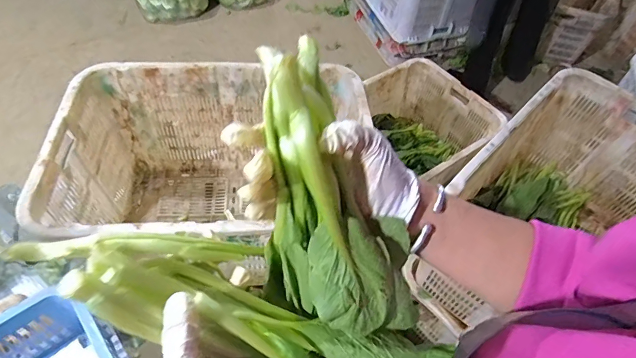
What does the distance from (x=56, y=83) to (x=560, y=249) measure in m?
2.111

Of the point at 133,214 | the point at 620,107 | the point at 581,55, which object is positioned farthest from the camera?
the point at 581,55

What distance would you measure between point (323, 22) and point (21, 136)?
1.589m

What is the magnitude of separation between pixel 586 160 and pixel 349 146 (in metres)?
1.135

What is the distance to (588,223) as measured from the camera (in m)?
1.204

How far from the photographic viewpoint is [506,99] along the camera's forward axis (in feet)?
6.201

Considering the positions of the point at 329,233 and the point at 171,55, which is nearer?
the point at 329,233

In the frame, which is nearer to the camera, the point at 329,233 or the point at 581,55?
the point at 329,233

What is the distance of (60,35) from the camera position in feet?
6.415

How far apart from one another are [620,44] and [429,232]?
2.105m

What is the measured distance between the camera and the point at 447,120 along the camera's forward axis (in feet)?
5.482

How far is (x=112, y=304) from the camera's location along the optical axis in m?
0.263

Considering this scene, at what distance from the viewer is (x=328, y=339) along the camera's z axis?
1.044 feet

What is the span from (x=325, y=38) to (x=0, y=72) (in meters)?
1.514

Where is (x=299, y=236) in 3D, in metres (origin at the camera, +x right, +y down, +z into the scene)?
(-0.014, 0.044, 0.315)

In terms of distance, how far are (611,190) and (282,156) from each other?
1.199 metres

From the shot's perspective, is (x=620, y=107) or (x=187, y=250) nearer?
(x=187, y=250)

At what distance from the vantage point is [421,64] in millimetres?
1623

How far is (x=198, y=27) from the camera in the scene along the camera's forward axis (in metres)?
2.257

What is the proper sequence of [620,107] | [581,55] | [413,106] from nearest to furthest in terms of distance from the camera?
[620,107], [413,106], [581,55]

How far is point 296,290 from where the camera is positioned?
0.332m

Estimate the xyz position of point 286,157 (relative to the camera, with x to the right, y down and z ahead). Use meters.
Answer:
(-0.023, -0.016, 0.301)

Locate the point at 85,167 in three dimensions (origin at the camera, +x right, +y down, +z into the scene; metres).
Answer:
(-0.536, -0.026, 0.954)
